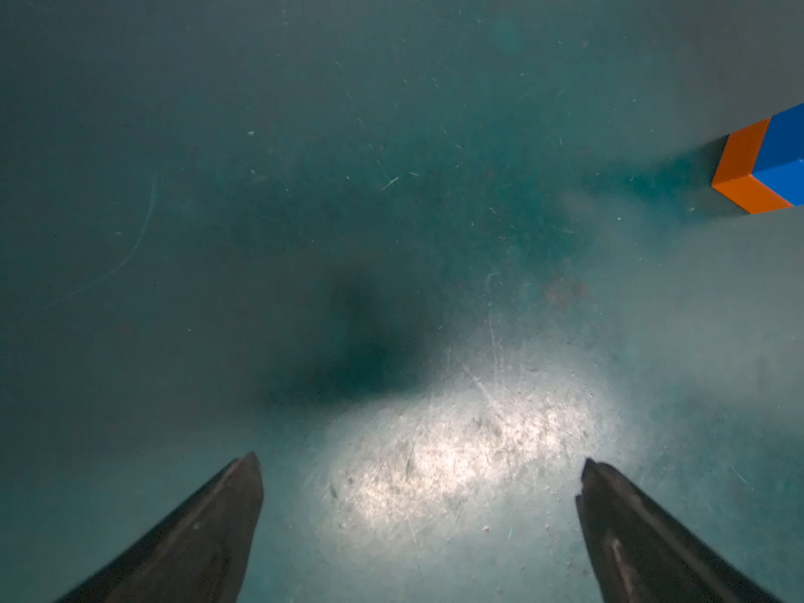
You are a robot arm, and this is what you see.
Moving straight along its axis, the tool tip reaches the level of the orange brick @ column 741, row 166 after 0.113 meters.
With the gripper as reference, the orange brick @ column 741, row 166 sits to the right.
